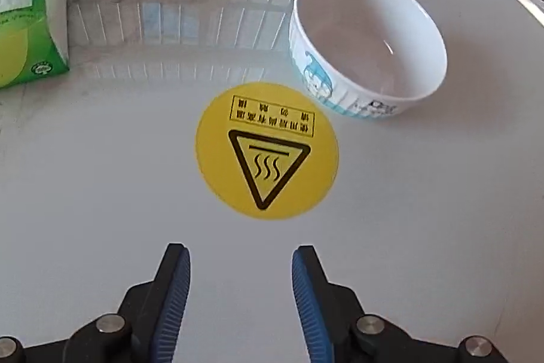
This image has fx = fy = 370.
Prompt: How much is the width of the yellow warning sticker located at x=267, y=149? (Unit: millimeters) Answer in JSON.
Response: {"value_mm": 98}

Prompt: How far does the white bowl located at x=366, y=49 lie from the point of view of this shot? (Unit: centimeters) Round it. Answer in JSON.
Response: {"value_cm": 28}

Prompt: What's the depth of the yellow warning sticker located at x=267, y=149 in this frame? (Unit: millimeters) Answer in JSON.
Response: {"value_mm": 243}

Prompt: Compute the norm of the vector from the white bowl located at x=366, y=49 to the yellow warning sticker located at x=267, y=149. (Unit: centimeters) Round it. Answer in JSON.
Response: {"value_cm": 12}

